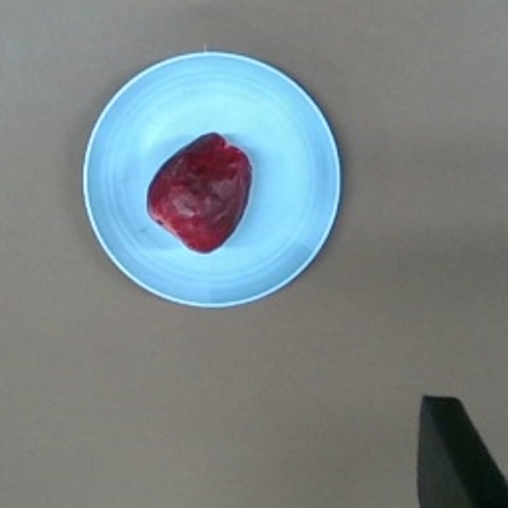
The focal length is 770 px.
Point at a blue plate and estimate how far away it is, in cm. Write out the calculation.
Location: (183, 98)
Opposite edges: (84, 179), (340, 179)
Size in pixels = 340 - 84 = 256 px
True size ~ 19.9 cm
Depth = focal length * true size / size in pixels = 770 * 19.9 / 256 = 59.9 cm
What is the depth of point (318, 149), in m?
0.604
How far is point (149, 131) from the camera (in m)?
0.607
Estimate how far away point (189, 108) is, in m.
0.607
